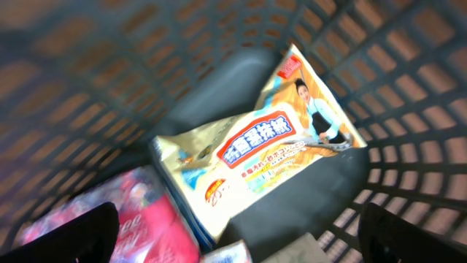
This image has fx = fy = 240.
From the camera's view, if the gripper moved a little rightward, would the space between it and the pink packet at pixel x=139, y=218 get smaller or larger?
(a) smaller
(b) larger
(b) larger
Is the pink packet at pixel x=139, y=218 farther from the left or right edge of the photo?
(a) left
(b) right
(b) right
